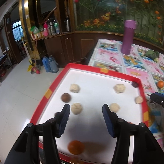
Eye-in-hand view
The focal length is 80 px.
which one is more distant the dark date @ <135, 84> or the brown ball @ <65, 97>
Tell me briefly.
The farther one is the dark date.
Ignore everything else; how wide is the brown ball @ <65, 97> in inches? Tell me briefly.
The brown ball @ <65, 97>: about 1.0 inches.
What depth would a depth sensor at the camera report for the orange @ <75, 147> in inches? Tell me briefly.
Estimated at 4.2 inches.
